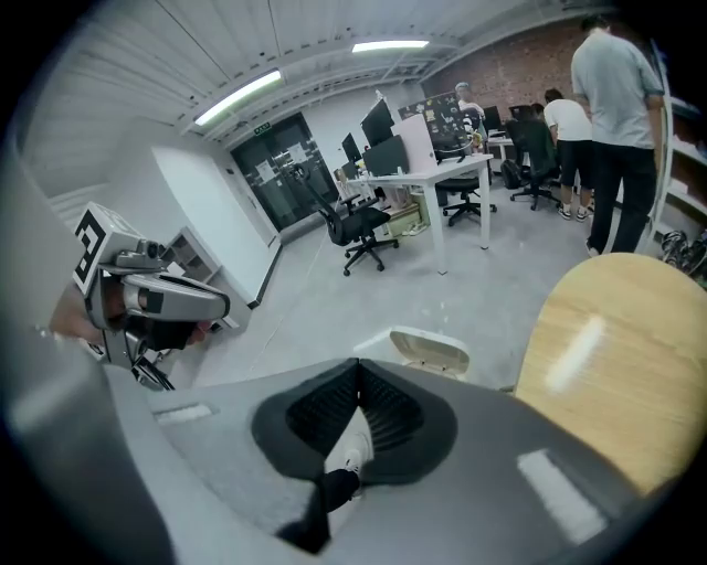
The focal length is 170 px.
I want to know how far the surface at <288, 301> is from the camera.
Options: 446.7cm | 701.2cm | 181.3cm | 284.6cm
181.3cm
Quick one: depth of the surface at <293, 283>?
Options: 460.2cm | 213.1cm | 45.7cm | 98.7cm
213.1cm
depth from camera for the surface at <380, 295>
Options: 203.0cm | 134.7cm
134.7cm
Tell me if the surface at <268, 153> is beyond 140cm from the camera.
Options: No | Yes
Yes
